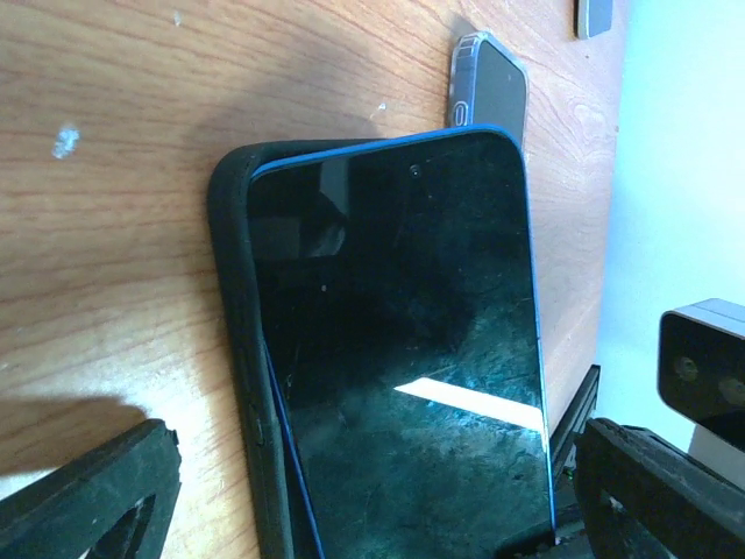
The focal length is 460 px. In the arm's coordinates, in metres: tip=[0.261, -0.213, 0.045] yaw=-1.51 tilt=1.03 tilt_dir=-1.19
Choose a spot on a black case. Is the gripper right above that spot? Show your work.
Black case: at (285, 538)
Spot straight below the gripper: (292, 420)
Gap right in the image ≈ 0.000 m
Gap up in the image ≈ -0.033 m
Image right, in the arm's axes = (cos(yaw), sin(yaw)) = (cos(-1.51), sin(-1.51)) = (0.061, -0.998)
Image up, in the arm's axes = (-sin(yaw), cos(yaw)) = (0.998, 0.061)
Move = gap right · image right + gap up · image up = 0.000 · (0.061, -0.998) + (-0.033) · (0.998, 0.061) = (-0.033, -0.002) m
New position = tip + move = (0.261, -0.213) + (-0.033, -0.002) = (0.228, -0.215) m
Distance to move = √((-0.033)² + (-0.002)²) = 0.033 m
Lined up (within 0.02 m)? 0.033 ≥ 0.02, so no
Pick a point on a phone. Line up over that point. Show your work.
Phone: at (391, 255)
Spot straight below the gripper: (292, 420)
Gap right in the image ≈ 0.019 m
Gap up in the image ≈ 0.038 m
Image right, in the arm's axes = (cos(yaw), sin(yaw)) = (cos(-1.51), sin(-1.51)) = (0.061, -0.998)
Image up, in the arm's axes = (-sin(yaw), cos(yaw)) = (0.998, 0.061)
Move = gap right · image right + gap up · image up = 0.019 · (0.061, -0.998) + 0.038 · (0.998, 0.061) = (0.039, -0.017) m
New position = tip + move = (0.261, -0.213) + (0.039, -0.017) = (0.300, -0.230) m
Distance to move = √(0.039² + (-0.017)²) = 0.043 m
Lined up before moving (within 0.02 m)? 0.043 ≥ 0.02, so no
